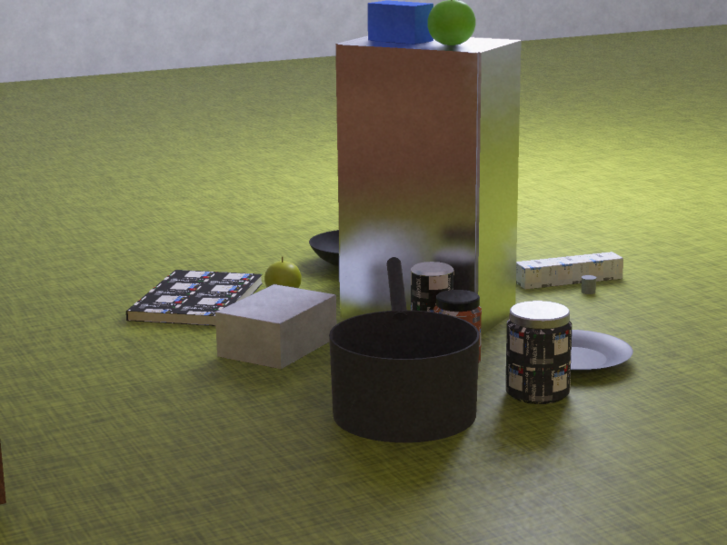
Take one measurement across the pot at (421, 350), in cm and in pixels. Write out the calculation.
Real size: about 19.3 cm
Opposite edges: (330, 347), (478, 353)
Apparent size = sqrt((478 - 330)^2 + (353 - 347)^2) = 148 px
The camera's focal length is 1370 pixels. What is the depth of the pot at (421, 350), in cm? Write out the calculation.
Depth = focal length * real size / apparent size = 1370 * 19.3 / 148 = 178.7 cm
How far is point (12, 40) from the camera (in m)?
4.737
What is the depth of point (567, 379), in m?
1.893
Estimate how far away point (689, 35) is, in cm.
578.7
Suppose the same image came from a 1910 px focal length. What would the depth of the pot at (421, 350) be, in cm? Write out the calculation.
Depth = focal length * real size / apparent size = 1910 * 19.3 / 148 = 249.1 cm
